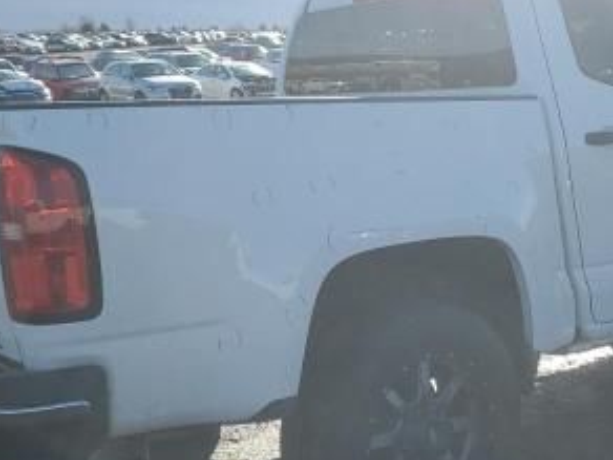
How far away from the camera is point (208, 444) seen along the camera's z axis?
390 centimetres

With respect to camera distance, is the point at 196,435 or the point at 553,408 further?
the point at 553,408

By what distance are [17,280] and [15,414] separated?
1.16 feet

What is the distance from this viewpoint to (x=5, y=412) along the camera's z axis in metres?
2.84

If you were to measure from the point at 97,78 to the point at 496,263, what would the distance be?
3260cm

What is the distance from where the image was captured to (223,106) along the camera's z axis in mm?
3140

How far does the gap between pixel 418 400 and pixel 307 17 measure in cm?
236

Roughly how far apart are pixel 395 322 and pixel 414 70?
53.5 inches

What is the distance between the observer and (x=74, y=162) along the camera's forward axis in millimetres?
2899

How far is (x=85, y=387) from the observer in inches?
116

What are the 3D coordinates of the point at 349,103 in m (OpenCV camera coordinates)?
(0.14, -0.39, 3.37)

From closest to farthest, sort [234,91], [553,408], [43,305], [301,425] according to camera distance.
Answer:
1. [43,305]
2. [301,425]
3. [553,408]
4. [234,91]

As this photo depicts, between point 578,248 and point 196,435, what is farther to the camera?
point 578,248

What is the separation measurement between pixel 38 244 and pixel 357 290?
112cm

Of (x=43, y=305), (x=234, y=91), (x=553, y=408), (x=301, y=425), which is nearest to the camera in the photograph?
(x=43, y=305)

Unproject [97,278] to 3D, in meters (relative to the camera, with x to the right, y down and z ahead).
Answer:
(-0.56, 0.13, 2.94)

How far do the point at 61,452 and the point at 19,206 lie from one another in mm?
666

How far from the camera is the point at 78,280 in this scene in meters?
2.93

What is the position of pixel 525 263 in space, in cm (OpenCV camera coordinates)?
(79, 12, 380)

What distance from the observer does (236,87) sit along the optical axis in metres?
32.9

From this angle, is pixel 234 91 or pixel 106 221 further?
pixel 234 91

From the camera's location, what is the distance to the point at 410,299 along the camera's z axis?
366 cm

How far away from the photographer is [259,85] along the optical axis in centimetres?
3218
